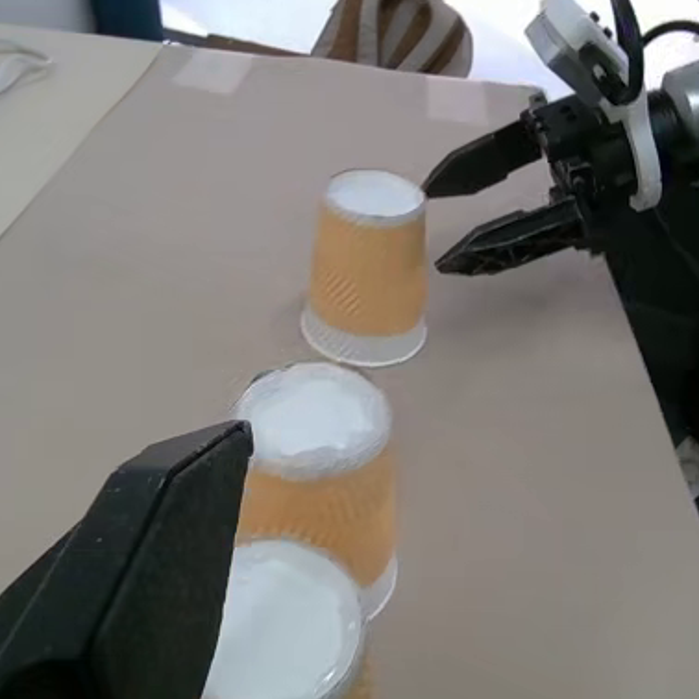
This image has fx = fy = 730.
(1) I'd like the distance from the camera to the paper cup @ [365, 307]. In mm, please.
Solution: 361
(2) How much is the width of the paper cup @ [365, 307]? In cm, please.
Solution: 5.5
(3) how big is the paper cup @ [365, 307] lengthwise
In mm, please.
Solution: 97
